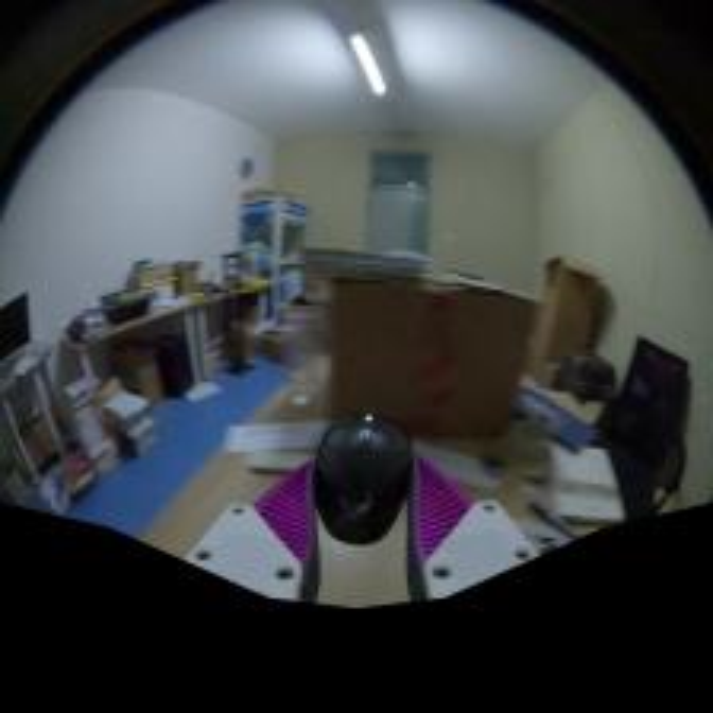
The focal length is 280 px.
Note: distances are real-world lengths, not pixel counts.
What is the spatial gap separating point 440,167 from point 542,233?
1.715 metres

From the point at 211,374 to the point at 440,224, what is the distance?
3400 mm

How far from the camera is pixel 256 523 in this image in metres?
0.087

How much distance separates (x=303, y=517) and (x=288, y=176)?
4756mm

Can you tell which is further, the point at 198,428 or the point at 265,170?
the point at 265,170

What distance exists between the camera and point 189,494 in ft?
1.184

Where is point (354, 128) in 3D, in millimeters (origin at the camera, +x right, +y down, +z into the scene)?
(-33, -3480, 3195)

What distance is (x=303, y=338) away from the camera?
2.063 feet

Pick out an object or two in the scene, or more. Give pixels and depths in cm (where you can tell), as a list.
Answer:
- blue floor mat [176, 447]: 142.0 cm
- black chair [647, 415]
- ceiling light [370, 62]
- black computer mouse [361, 479]
- large brown cabinet [431, 345]: 50.1 cm

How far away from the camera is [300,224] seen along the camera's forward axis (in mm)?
3510

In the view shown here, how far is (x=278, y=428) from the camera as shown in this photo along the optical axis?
1.903 feet

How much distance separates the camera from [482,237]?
3.336 metres

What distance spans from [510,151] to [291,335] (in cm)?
445.2

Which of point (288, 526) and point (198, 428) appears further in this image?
point (198, 428)

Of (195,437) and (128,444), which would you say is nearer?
(128,444)

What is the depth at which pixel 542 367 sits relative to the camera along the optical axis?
183.6 centimetres

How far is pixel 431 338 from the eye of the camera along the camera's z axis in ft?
1.634

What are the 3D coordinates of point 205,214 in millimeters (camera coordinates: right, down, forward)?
(-1755, -1630, 2561)
